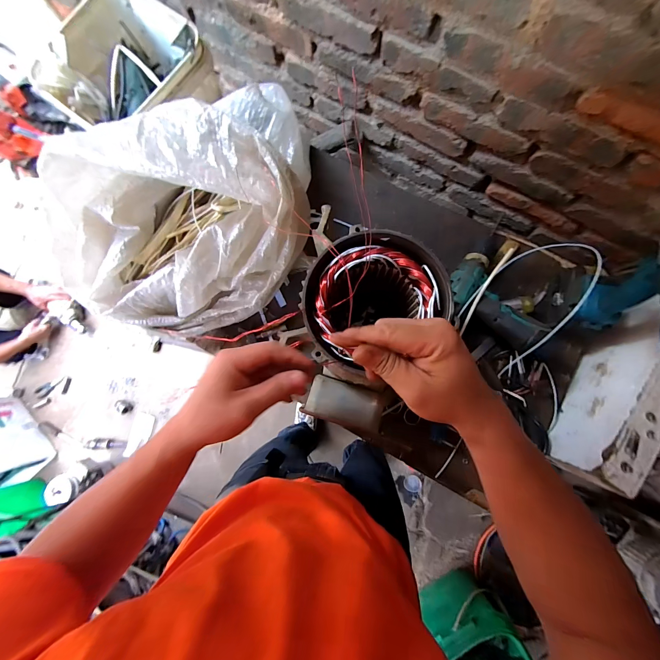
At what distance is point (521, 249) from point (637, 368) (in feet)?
0.853

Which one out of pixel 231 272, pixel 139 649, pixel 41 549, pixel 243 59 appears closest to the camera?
pixel 139 649

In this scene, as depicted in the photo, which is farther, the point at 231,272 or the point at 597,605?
the point at 231,272

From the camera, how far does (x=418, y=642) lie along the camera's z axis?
246 millimetres

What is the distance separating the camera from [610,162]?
0.550 m

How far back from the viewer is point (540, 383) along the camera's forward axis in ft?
1.746

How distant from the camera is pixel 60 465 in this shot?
147.9cm

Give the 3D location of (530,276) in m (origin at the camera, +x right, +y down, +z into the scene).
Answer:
(0.380, -0.101, 0.569)

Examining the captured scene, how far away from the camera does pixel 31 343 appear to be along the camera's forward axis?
4.916 ft

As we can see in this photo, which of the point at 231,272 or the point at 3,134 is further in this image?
the point at 3,134

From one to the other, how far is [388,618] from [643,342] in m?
0.538

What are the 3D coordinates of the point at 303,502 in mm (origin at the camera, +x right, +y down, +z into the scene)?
(-34, 220, 383)

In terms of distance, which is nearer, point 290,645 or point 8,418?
point 290,645

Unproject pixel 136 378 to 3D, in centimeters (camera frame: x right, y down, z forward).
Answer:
(-96.1, 24.2, 150.2)

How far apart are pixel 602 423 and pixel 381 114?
75.6cm

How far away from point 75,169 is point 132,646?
529mm

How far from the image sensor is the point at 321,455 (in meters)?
1.287

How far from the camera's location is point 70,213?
435 mm

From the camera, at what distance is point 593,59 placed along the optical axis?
17.07 inches

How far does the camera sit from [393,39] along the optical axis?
55.0cm

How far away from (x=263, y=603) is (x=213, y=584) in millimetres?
46

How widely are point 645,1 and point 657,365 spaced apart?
1.506 feet

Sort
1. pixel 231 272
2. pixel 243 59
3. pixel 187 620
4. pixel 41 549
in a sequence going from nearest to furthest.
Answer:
pixel 187 620, pixel 41 549, pixel 231 272, pixel 243 59
